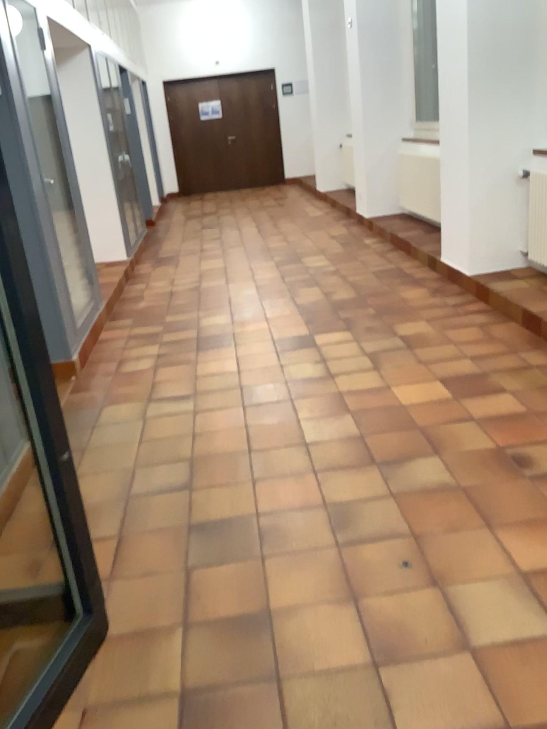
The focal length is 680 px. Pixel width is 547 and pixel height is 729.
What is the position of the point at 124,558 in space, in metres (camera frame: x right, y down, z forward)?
(-0.50, 0.65, 2.27)

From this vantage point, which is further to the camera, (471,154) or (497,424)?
(471,154)

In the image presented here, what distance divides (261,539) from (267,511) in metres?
0.18

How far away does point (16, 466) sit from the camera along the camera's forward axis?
2700 mm

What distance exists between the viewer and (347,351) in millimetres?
3959

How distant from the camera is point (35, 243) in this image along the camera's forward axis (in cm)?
381

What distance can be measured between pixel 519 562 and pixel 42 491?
1392mm

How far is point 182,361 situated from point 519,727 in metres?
2.92

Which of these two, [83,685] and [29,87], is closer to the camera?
[83,685]

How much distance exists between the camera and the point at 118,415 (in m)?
3.48

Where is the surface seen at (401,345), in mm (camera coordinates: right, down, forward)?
(741, -110, 3958)

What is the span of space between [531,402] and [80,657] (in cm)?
221

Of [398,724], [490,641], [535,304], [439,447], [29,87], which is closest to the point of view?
[398,724]

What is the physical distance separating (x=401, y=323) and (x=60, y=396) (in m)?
2.11

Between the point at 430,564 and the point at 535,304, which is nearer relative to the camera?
the point at 430,564

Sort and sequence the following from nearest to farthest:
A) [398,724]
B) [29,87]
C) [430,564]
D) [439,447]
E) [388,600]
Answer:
[398,724]
[388,600]
[430,564]
[439,447]
[29,87]

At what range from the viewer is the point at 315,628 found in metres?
1.89

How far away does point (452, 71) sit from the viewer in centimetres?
468

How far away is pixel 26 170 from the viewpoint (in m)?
3.65

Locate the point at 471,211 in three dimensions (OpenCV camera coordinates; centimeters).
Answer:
(137, -106, 474)

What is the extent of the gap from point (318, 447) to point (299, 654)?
3.87 feet

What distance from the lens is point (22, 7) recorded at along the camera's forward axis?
12.5ft

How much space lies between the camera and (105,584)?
7.05 ft
